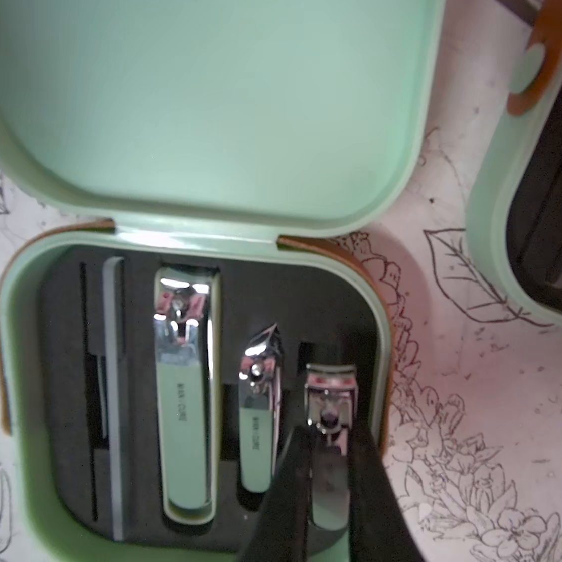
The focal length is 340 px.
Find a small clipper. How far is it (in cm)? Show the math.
Pixel: (260, 368)
Endpoints: (238, 408), (279, 409)
Size in the image = √((279 - 238)² + (409 - 408)²) = 41 px
Physical size ≈ 1.2 cm
Depth = focal length · physical size / size in the image = 340 · 1.2 / 41 = 10.0 cm
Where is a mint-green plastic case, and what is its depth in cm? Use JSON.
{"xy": [203, 101], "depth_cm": 8.4}
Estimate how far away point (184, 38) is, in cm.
7.9
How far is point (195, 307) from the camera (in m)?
0.095
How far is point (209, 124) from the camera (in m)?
0.086
